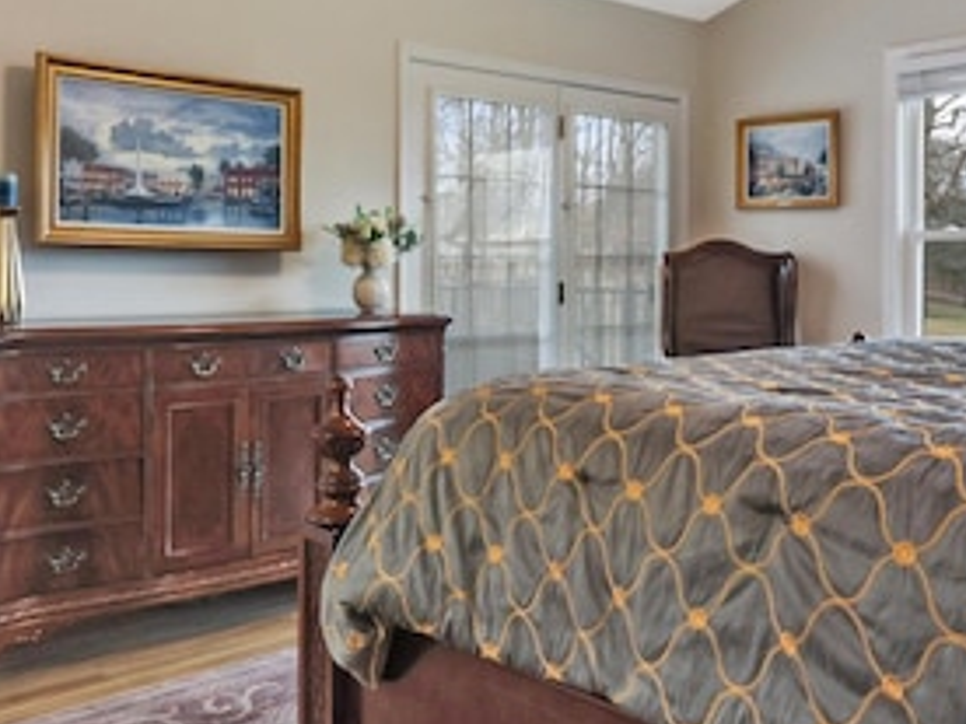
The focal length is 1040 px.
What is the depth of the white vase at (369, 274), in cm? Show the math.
Edge pixels: (369, 242), (369, 317)
True size ≈ 28.0 cm
Size in pixels = 317 − 242 = 75 px
Depth = focal length × true size ÷ size in pixels = 1040 × 28.0 ÷ 75 = 388.3 cm
